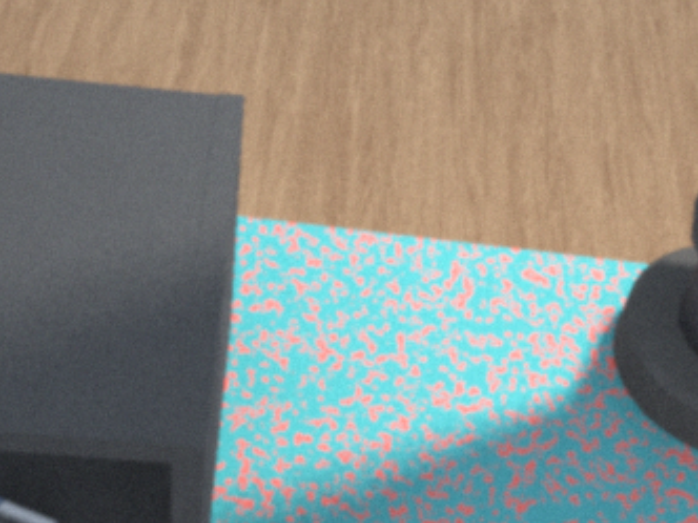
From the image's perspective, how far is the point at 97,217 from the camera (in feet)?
1.734

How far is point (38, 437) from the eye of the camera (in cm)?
45.8

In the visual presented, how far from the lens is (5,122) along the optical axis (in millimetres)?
559

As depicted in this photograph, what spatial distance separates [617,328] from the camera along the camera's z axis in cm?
71.4

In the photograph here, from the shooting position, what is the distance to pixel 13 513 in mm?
571

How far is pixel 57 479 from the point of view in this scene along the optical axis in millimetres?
614

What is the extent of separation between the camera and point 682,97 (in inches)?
85.23

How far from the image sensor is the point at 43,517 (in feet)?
1.884

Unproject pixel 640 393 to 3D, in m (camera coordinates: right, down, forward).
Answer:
(0.152, 0.069, 0.684)

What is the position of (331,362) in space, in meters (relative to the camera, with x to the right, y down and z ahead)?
(-0.009, 0.053, 0.693)

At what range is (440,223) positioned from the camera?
1912 millimetres

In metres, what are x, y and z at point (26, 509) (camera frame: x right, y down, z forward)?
(-0.142, 0.109, 0.578)
